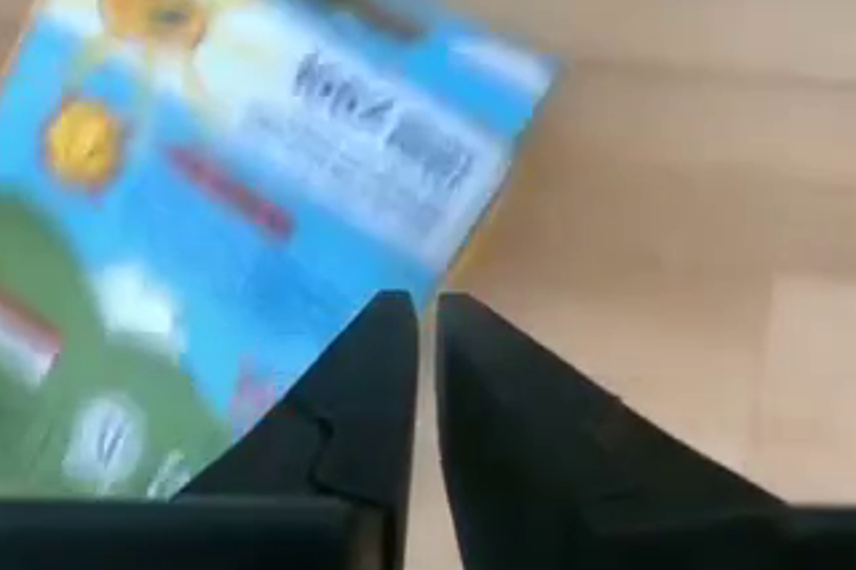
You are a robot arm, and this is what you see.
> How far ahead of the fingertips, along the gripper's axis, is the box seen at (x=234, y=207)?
~0.7 inches
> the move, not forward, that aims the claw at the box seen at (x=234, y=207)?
1.1 inches to the left, 0.3 inches up
